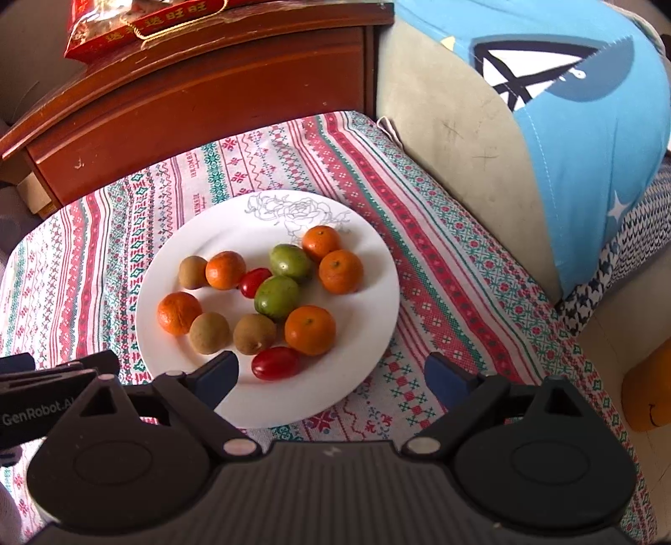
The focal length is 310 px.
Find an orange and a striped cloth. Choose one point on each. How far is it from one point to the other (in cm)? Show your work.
Orange: pixel (308, 326), depth ≈ 19.2 cm
Striped cloth: pixel (472, 305), depth ≈ 22.1 cm
Difference in the image plane ≈ 12.2 cm
Depth difference = 22.1 - 19.2 = 2.9 cm
Straight-line distance = √(difference in the image plane² + depth difference²) = √(12.2² + 2.9²) = 12.5 cm
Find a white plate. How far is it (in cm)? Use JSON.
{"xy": [248, 224], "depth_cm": 27.2}
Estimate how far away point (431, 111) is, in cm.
27.9
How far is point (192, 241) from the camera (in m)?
0.260
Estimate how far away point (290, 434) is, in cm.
17.9
